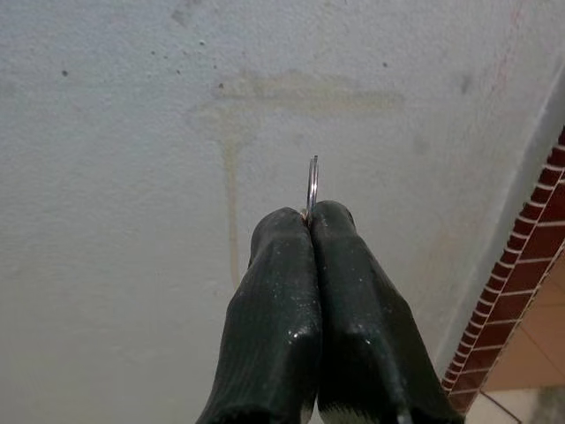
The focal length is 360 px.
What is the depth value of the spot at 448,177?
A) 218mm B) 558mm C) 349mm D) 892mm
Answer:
C) 349mm
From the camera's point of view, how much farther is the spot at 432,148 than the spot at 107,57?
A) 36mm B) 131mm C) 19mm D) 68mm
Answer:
D) 68mm
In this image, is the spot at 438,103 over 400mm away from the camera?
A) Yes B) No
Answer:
B) No
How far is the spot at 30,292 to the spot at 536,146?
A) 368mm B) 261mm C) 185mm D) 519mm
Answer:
D) 519mm
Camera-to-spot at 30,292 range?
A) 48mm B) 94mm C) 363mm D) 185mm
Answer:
C) 363mm
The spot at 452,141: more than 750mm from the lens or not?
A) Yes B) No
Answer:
B) No
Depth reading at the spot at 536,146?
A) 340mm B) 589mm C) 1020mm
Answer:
A) 340mm
